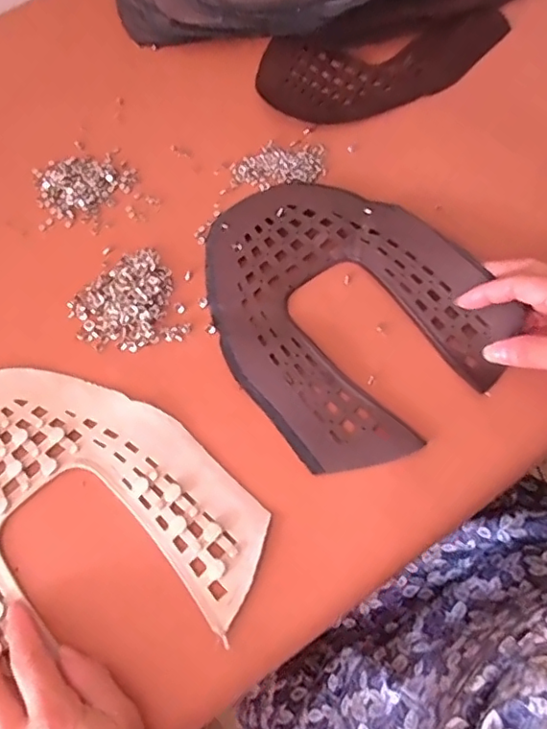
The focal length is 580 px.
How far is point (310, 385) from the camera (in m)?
0.417
